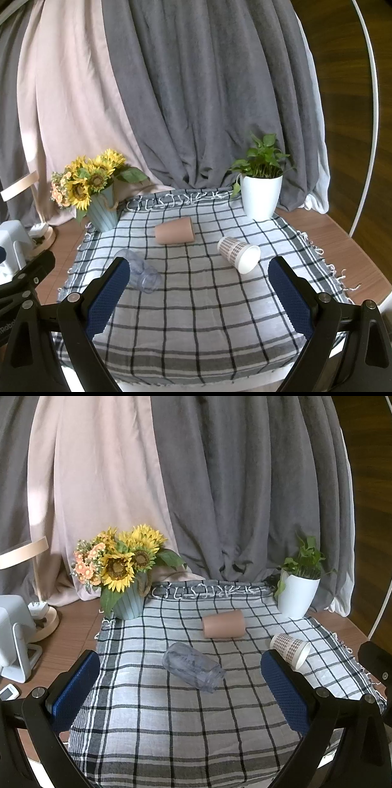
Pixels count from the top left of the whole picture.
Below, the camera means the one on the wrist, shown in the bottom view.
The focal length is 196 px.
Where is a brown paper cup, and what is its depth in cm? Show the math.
Pixel: (223, 623)
Edges: (202, 628), (245, 622)
Span in pixels = sqrt((245 - 202)^2 + (628 - 622)^2) = 43 px
Actual span ≈ 11.1 cm
Distance = focal length * actual span / span in pixels = 196 * 11.1 / 43 = 50.6 cm
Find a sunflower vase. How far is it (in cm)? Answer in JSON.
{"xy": [126, 602], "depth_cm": 56.4}
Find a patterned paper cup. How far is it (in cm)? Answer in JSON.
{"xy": [291, 649], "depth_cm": 39.7}
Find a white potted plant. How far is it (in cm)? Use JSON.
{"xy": [299, 596], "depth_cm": 54.2}
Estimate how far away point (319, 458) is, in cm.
41.1
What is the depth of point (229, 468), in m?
0.508
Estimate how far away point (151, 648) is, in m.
0.487
